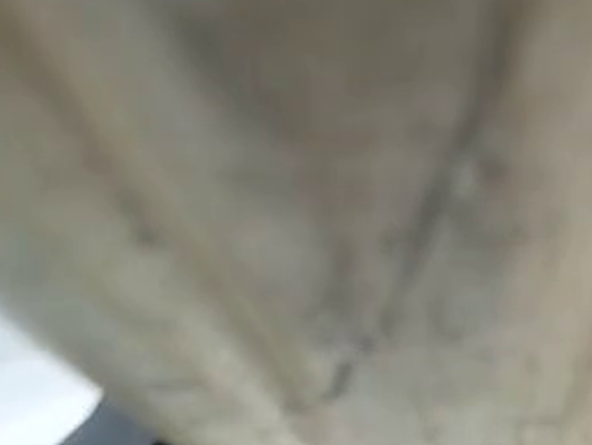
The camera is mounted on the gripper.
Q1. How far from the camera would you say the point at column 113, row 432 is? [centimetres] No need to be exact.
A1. 7 centimetres

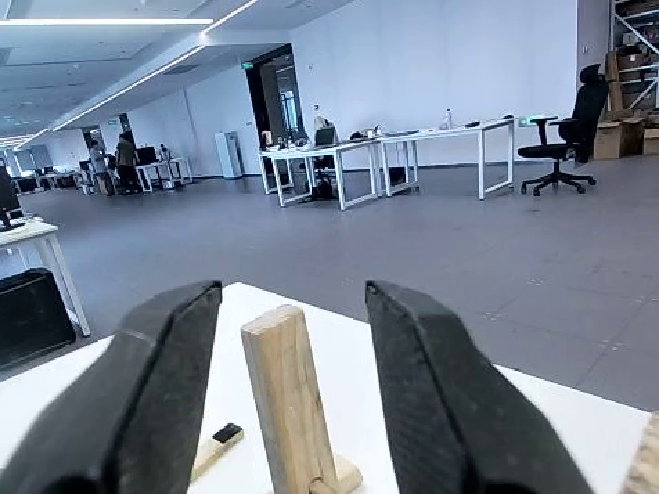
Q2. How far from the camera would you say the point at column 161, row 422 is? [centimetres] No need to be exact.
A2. 7 centimetres

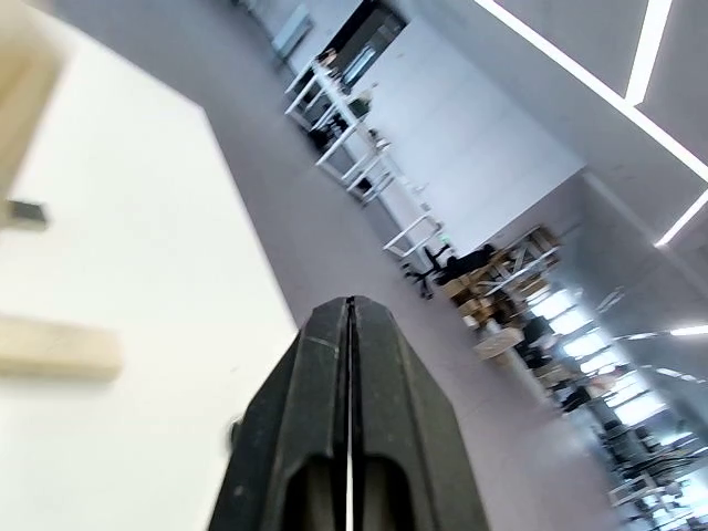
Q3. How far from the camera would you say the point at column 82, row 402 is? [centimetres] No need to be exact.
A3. 24 centimetres

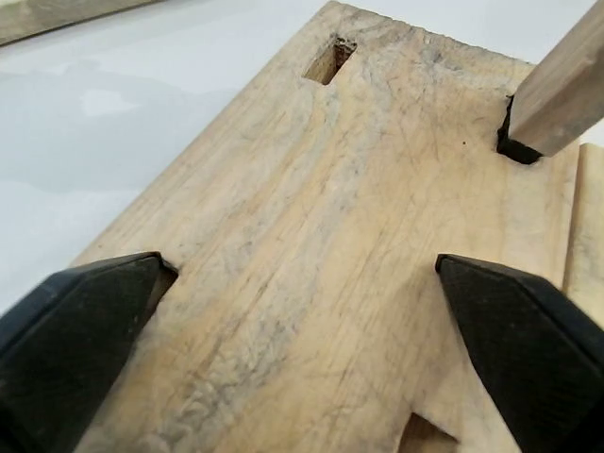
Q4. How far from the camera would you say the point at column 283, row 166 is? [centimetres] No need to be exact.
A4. 10 centimetres

